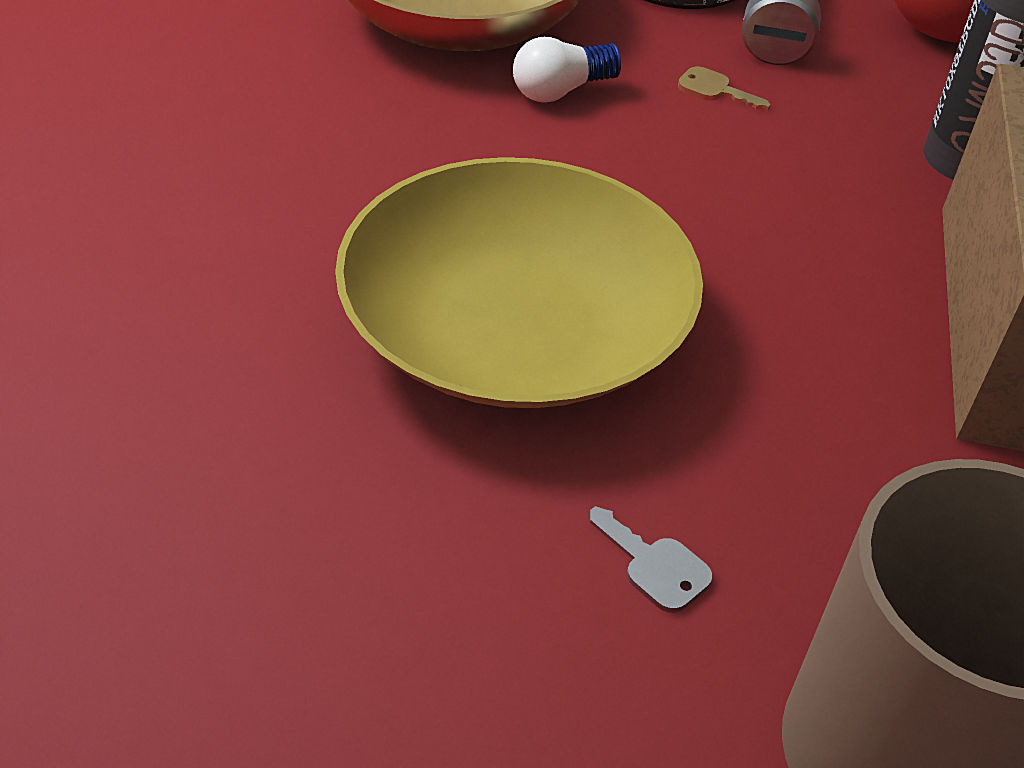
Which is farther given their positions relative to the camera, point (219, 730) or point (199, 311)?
point (199, 311)

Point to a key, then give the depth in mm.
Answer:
[715,87], 617 mm

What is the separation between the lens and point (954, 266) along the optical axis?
51.9 cm

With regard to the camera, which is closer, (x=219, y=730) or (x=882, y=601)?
(x=882, y=601)

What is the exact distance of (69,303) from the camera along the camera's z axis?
49.3 centimetres

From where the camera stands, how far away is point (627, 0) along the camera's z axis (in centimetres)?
67.7

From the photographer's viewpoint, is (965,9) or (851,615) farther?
(965,9)

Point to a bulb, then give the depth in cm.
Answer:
(561, 67), 58.5 cm

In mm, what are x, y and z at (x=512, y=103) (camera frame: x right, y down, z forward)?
(0, -135, 604)

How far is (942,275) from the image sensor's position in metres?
0.532

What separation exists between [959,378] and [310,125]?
1.011ft

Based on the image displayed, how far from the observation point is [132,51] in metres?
0.618

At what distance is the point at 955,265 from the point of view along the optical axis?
0.518 metres

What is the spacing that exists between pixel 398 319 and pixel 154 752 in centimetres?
18.7

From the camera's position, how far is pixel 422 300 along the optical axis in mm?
498

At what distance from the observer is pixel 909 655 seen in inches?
11.70

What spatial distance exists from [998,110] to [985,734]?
0.929 ft

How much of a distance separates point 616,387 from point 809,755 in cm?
14.0

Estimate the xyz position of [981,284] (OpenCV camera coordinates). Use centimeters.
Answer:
(17.6, -3.7, 47.1)
